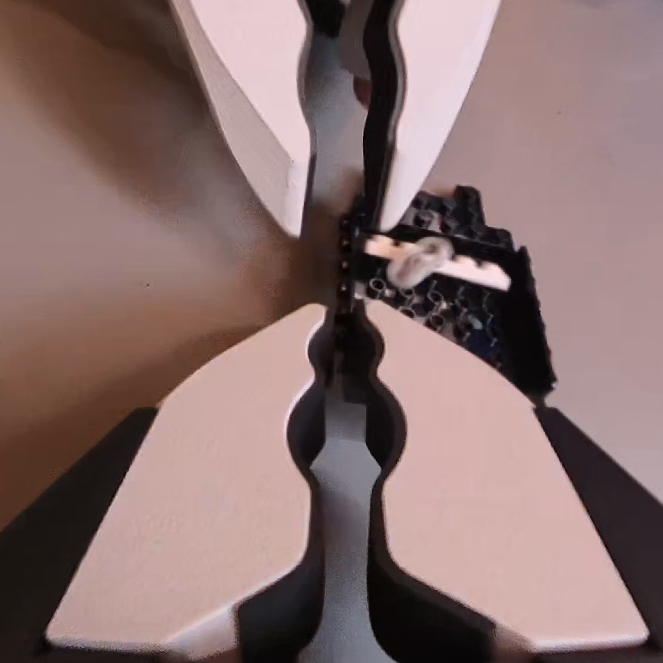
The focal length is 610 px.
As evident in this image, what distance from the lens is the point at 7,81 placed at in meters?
0.195

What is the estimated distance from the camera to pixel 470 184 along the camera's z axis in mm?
195

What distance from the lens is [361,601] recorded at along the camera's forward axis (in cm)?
15.4

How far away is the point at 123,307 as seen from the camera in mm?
174

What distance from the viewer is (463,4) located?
0.430ft

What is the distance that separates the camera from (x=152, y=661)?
2.44 inches
